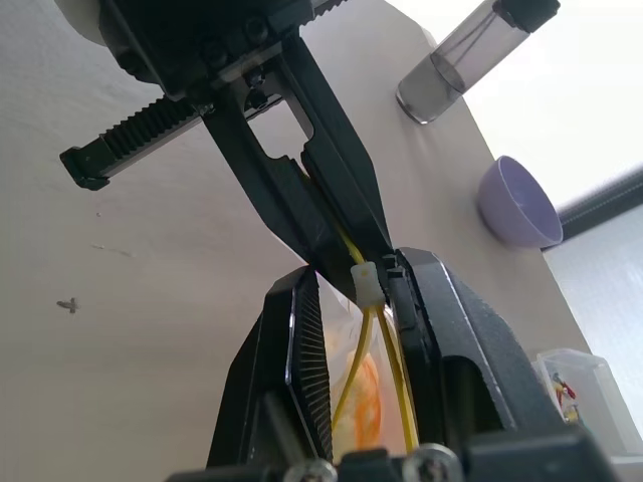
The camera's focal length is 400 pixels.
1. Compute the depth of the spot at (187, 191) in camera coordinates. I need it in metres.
~0.240 metres.
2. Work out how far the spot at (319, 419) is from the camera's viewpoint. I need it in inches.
~2.9 inches.
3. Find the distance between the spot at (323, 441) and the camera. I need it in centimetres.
~7.0 centimetres.
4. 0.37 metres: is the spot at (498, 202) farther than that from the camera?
Yes.
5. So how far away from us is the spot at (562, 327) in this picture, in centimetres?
~52.0 centimetres.
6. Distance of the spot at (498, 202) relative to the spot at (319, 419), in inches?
~19.3 inches.
